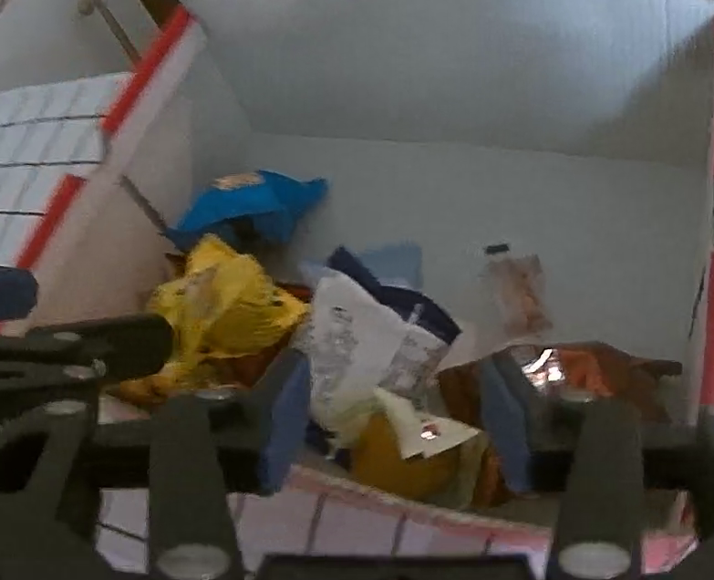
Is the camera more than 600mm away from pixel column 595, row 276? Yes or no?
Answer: no
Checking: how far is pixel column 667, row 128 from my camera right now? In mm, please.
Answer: 300mm
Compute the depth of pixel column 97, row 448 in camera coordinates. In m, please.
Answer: 0.09m
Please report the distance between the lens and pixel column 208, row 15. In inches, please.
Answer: 13in
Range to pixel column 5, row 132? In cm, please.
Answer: 53cm
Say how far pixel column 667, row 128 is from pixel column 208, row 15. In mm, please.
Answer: 248mm
